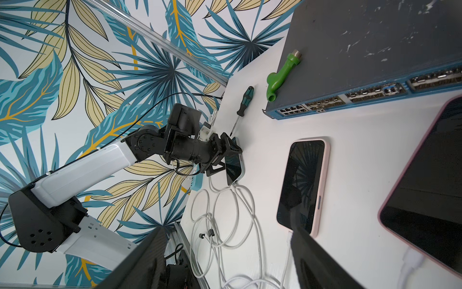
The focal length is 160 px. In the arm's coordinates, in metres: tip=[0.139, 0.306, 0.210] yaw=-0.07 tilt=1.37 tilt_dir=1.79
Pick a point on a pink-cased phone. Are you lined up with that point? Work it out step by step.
Pink-cased phone: at (411, 245)
Where the gripper would land if lowered vertically: (377, 270)
Error right in the picture ~ 0.040 m
Error up in the picture ~ 0.014 m
Picture right, in the arm's axes = (cos(yaw), sin(yaw)) = (cos(-0.07), sin(-0.07)) = (0.998, -0.070)
Picture up, in the arm's axes = (-sin(yaw), cos(yaw)) = (0.070, 0.998)
Move = error right * picture right + error up * picture up = 0.040 * (0.998, -0.070) + 0.014 * (0.070, 0.998) = (0.041, 0.011) m
Goal = tip + move = (0.139, 0.306) + (0.041, 0.011) = (0.180, 0.317) m
Distance to move = sqrt(0.041**2 + 0.011**2) = 0.042 m
Lined up (within 0.02 m)? 0.042 >= 0.02, so no
